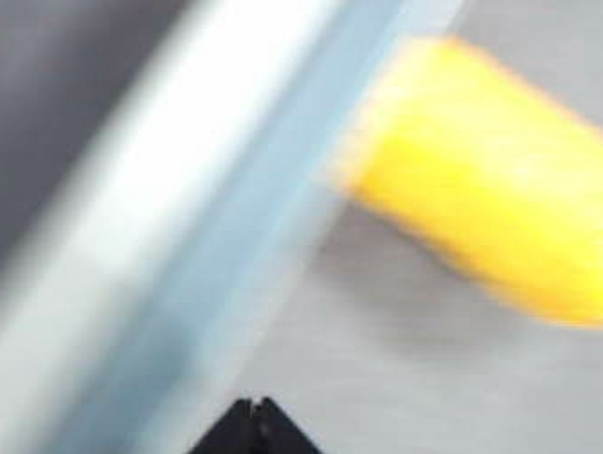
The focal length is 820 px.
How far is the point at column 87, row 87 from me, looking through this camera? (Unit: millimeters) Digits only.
212
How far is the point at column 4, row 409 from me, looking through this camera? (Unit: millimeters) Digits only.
140
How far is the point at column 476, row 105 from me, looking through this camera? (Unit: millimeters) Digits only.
210
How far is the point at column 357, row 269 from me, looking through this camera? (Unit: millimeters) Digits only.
237
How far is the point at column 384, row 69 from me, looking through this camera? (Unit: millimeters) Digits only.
166
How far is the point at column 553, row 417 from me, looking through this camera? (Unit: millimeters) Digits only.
259
